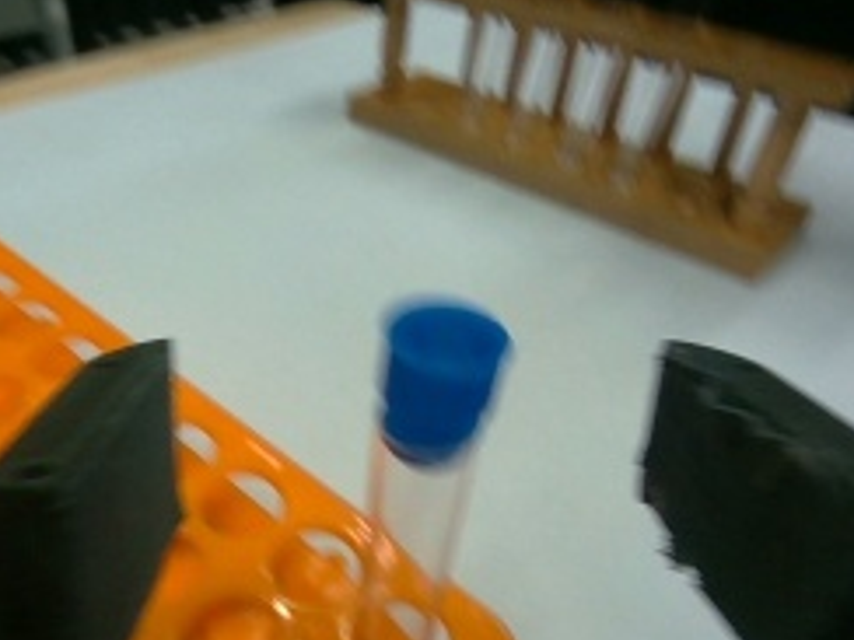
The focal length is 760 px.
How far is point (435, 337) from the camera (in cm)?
10.0
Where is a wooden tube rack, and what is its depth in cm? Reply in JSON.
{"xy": [715, 211], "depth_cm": 35.3}
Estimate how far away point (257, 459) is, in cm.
17.3
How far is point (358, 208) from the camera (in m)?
0.366
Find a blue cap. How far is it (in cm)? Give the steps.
Location: (449, 340)
Opposite edges: (434, 459), (453, 302)
Size in the image = √((453 - 434)² + (459 - 302)²) = 158 px
Real size ≈ 2.1 cm
Distance = focal length × real size / size in the image = 760 × 2.1 / 158 = 10.1 cm
